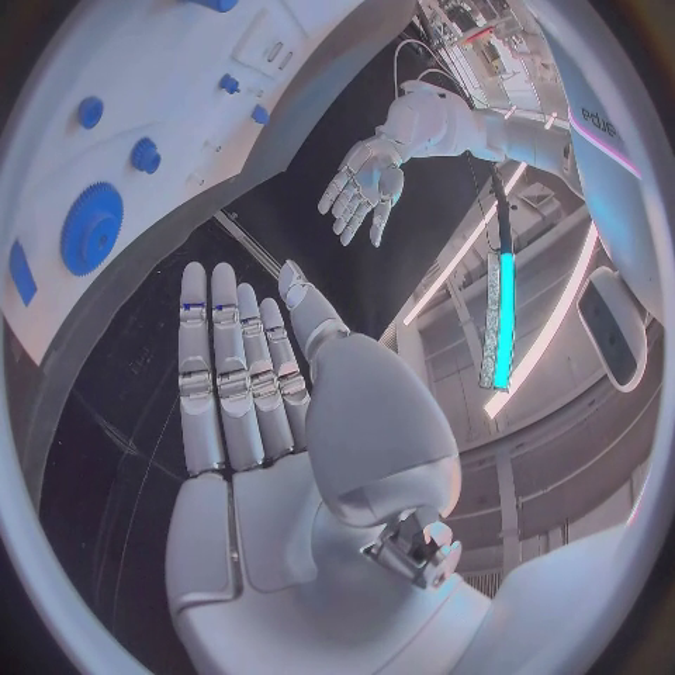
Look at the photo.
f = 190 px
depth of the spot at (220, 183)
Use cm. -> The depth is 20 centimetres.
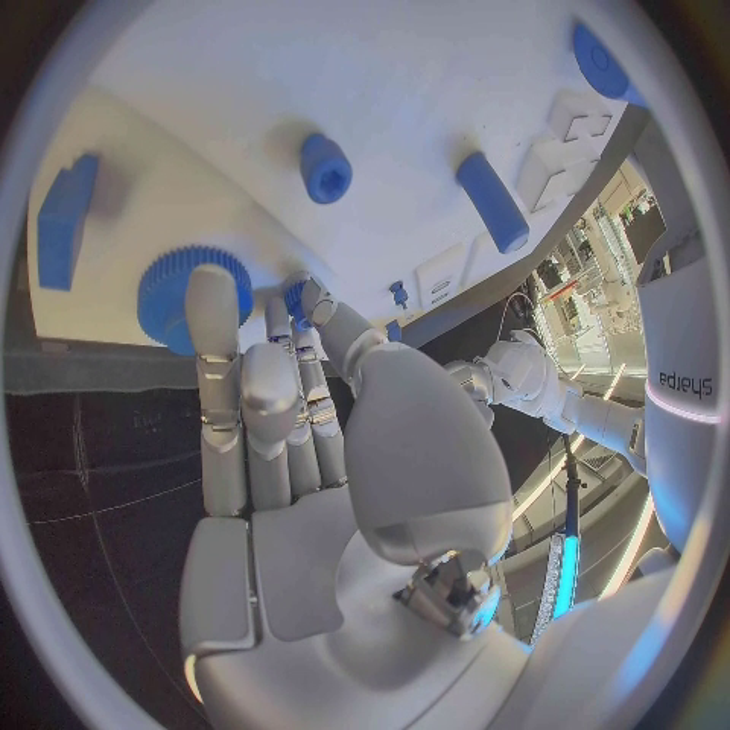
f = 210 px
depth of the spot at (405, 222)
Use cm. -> The depth is 9 centimetres.
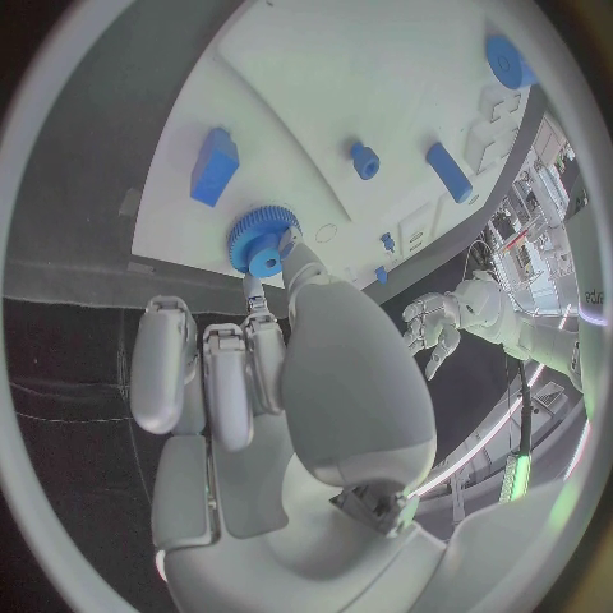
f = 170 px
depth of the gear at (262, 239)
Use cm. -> The depth is 12 centimetres.
